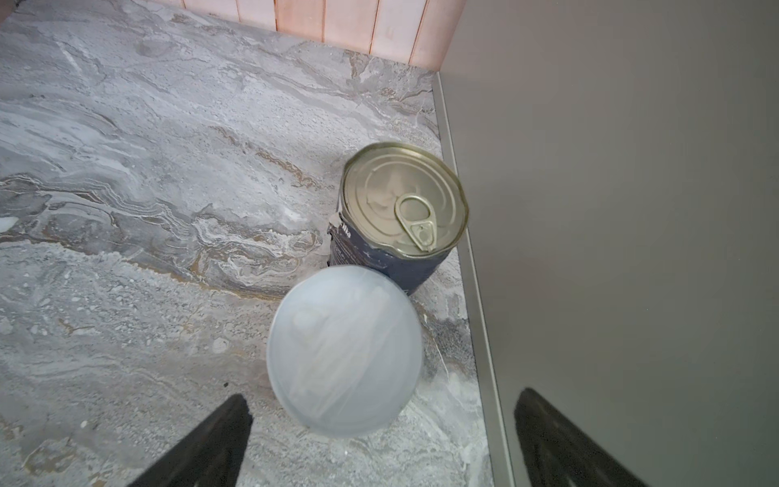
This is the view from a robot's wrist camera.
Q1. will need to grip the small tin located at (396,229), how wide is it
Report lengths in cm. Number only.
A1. 6.9

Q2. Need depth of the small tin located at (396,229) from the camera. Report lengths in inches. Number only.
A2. 5.6

